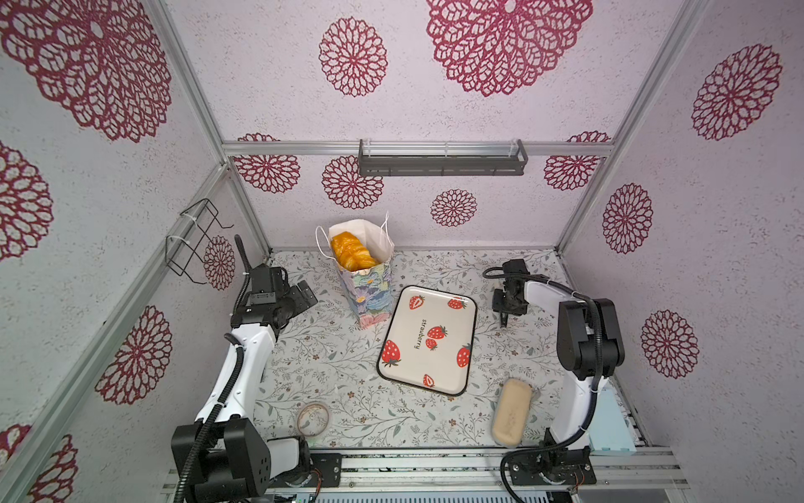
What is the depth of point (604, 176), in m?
1.005
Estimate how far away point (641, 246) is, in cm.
89.3
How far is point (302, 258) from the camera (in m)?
1.219
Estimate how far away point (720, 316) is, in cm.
66.6
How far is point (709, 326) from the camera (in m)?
0.694
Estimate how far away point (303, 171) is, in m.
1.023
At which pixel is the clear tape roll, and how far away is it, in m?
(314, 416), 0.843 m
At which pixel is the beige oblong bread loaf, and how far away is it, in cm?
(514, 400), 83.8 cm
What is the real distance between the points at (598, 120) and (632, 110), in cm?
8.0
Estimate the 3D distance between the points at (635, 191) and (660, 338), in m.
0.417
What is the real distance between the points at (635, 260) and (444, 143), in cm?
65.6
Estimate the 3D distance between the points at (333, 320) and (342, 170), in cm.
49.3
